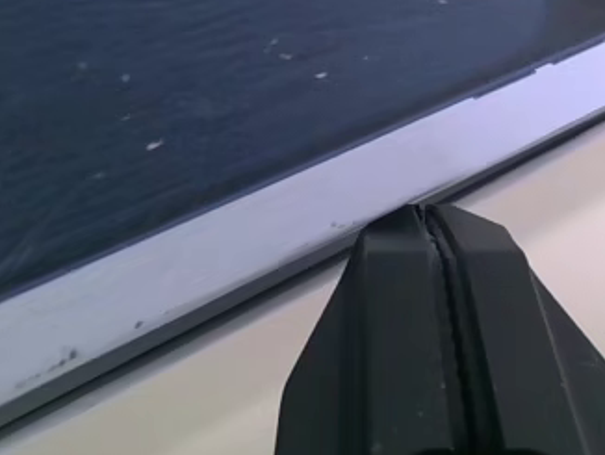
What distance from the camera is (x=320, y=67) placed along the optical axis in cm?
9.1

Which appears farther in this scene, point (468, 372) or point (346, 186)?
point (346, 186)

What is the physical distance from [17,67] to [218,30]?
2.3 centimetres

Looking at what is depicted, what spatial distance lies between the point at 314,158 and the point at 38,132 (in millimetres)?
32

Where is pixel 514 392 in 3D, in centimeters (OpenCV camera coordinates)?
(1.8, 1.4, 6.3)

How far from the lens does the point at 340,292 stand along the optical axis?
77 millimetres

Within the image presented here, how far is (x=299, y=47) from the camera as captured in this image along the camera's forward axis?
9.1 centimetres

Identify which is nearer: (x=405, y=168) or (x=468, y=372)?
(x=468, y=372)

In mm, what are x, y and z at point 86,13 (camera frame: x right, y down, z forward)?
(-25, -24, 84)

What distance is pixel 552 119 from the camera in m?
0.103

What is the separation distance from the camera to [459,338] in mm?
70

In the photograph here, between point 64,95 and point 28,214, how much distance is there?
0.014 m

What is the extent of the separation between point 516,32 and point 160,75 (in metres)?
0.050

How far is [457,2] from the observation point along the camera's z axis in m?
0.098

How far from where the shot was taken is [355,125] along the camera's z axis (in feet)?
0.302

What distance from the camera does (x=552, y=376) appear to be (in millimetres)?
65

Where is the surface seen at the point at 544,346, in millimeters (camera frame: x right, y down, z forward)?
(23, 11, 68)

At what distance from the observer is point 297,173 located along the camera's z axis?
90 millimetres

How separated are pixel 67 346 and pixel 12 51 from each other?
0.108 feet

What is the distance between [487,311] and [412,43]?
41 millimetres
